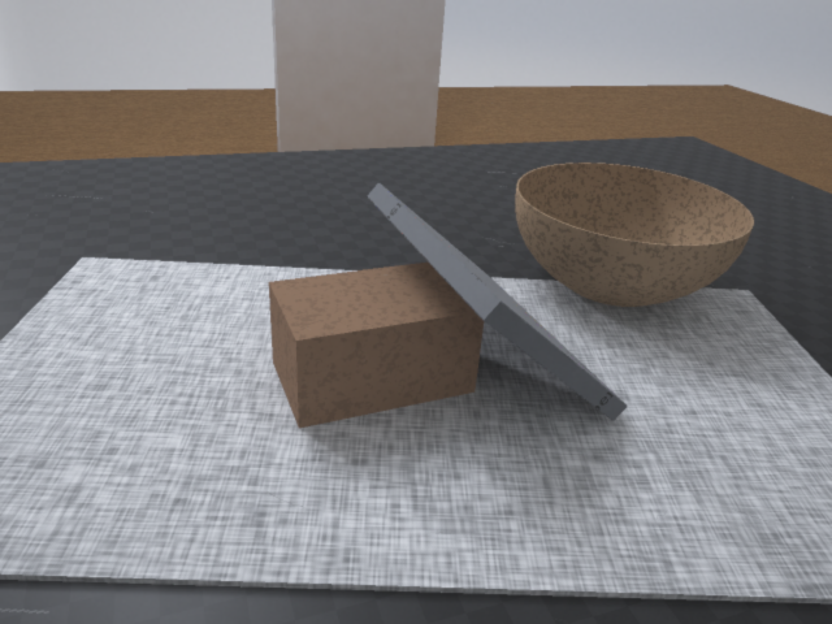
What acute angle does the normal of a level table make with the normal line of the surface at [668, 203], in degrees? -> 73°
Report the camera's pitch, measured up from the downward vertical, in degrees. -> 60°
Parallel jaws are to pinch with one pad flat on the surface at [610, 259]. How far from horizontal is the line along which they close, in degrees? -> 9°
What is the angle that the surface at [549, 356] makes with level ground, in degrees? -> 90°
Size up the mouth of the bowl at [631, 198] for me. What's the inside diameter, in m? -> 0.13 metres
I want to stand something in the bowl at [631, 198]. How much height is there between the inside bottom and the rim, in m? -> 0.05 metres
